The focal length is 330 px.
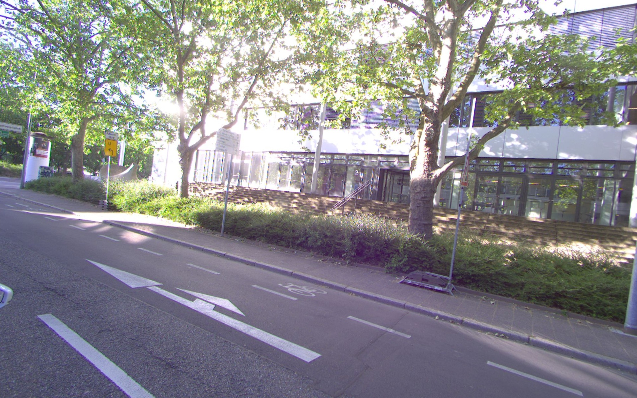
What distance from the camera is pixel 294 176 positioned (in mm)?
30561

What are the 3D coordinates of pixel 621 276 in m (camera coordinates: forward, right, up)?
(6.97, 6.43, -1.41)

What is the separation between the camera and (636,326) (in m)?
5.70

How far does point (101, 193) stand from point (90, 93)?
23.7 ft

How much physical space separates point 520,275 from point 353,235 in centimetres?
406

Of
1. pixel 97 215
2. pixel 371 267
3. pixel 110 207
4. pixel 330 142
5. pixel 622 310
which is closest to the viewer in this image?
pixel 622 310

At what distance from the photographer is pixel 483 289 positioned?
7.28m

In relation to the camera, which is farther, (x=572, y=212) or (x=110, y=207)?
(x=572, y=212)

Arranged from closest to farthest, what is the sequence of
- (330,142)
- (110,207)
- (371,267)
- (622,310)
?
(622,310)
(371,267)
(110,207)
(330,142)

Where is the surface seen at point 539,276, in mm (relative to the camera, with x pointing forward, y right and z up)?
(6930, 4659, -1390)

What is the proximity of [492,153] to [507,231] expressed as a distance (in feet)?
22.8

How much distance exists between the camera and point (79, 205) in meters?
16.1

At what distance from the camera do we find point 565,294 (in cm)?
658

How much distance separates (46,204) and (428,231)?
17028 millimetres

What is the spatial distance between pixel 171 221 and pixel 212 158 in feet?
68.9

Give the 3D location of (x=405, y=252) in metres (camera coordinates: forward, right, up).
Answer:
(8.08, 2.10, -1.06)

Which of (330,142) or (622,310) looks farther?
(330,142)

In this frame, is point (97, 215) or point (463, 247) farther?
point (97, 215)

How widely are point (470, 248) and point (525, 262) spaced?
1.20 meters

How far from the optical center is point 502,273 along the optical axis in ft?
23.9

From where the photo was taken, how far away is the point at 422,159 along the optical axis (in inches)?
342

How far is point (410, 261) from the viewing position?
8.12 metres

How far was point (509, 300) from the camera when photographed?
6.89 meters
